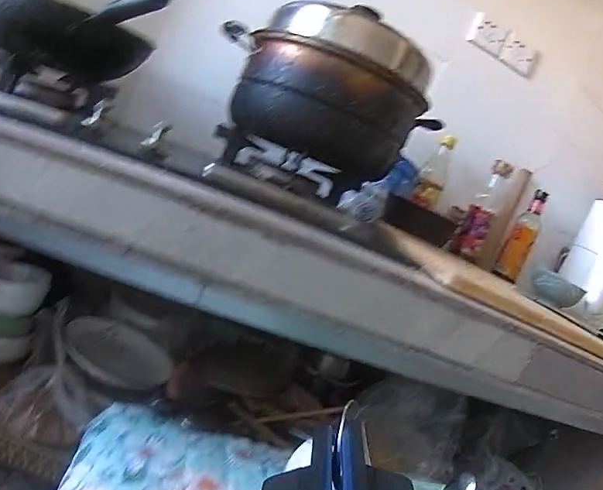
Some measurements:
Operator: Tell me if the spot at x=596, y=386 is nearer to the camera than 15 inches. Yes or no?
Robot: no
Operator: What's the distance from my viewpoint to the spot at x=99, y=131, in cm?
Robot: About 51.4 centimeters from the camera.
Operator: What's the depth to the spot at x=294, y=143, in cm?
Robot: 62.0 centimeters or so.
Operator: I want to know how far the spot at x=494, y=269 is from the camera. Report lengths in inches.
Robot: That's 40.9 inches.
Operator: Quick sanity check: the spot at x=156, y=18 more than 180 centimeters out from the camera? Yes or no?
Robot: no
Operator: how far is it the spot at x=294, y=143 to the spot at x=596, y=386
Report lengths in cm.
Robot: About 52.6 centimeters, straight-line.
